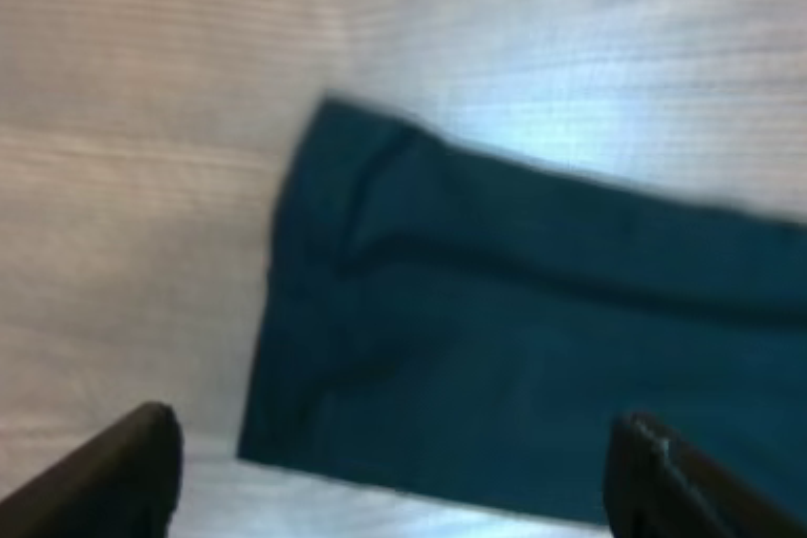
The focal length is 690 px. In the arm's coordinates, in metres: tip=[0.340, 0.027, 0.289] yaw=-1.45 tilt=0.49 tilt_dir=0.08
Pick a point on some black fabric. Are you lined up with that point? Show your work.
Black fabric: at (509, 301)
Where the gripper would land: (381, 275)
Gap right in the picture ≈ 0.074 m
Gap up in the picture ≈ -0.014 m
Picture right, in the arm's axes = (cos(yaw), sin(yaw)) = (cos(-1.45), sin(-1.45)) = (0.121, -0.993)
Picture up, in the arm's axes = (-sin(yaw), cos(yaw)) = (0.993, 0.121)
Move = gap right · picture right + gap up · picture up = 0.074 · (0.121, -0.993) + (-0.014) · (0.993, 0.121) = (-0.005, -0.075) m
Target = tip + move = (0.340, 0.027) + (-0.005, -0.075) = (0.335, -0.048) m
Length of the move = √((-0.005)² + (-0.075)²) = 0.075 m
Lined up (within 0.02 m)? 0.075 ≥ 0.02, so no
